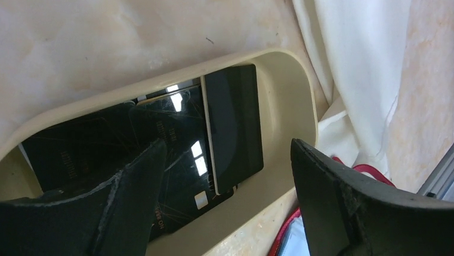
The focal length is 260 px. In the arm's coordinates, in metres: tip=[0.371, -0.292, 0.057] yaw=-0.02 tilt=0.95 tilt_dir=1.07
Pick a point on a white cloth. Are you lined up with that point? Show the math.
White cloth: pixel (351, 3)
Going straight down, the gripper lands at: (205, 139)
Error right in the picture ≈ 0.135 m
Error up in the picture ≈ 0.111 m
Picture right, in the arm's axes = (cos(yaw), sin(yaw)) = (cos(-0.02), sin(-0.02)) = (1.000, -0.020)
Picture up, in the arm's axes = (-sin(yaw), cos(yaw)) = (0.020, 1.000)
Move = error right * picture right + error up * picture up = 0.135 * (1.000, -0.020) + 0.111 * (0.020, 1.000) = (0.137, 0.108) m
New position = tip + move = (0.371, -0.292) + (0.137, 0.108) = (0.508, -0.184) m
Length of the move = sqrt(0.137^2 + 0.108^2) = 0.174 m
Lined up (within 0.02 m)? 0.174 >= 0.02, so no
